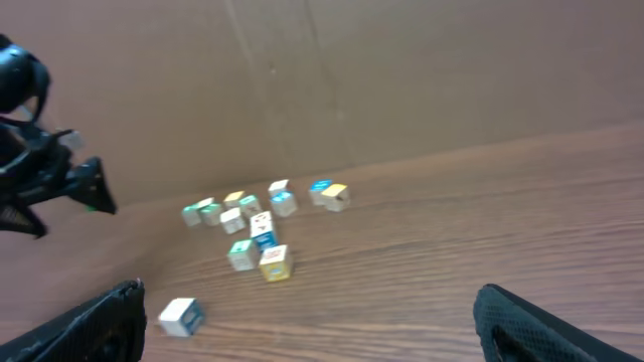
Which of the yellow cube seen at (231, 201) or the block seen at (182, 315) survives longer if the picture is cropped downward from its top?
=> the block
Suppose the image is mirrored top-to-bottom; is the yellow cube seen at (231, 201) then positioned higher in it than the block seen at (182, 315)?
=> no
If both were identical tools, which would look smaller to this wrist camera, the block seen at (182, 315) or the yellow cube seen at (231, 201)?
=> the yellow cube
